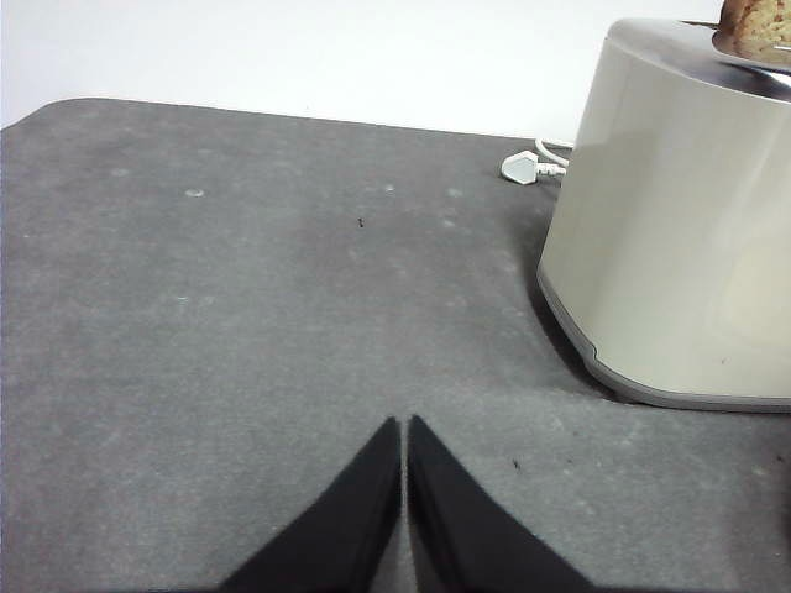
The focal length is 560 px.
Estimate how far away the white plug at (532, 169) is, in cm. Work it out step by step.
True span ~ 3.2 cm
Opposite edges: (527, 151), (536, 181)
Apparent span = sqrt((536 - 527)**2 + (181 - 151)**2) = 31 px
Distance = focal length * true span / apparent span = 560 * 3.2 / 31 = 57.8 cm
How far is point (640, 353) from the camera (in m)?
0.293
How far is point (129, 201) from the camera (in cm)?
45.6
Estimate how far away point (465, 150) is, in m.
0.675
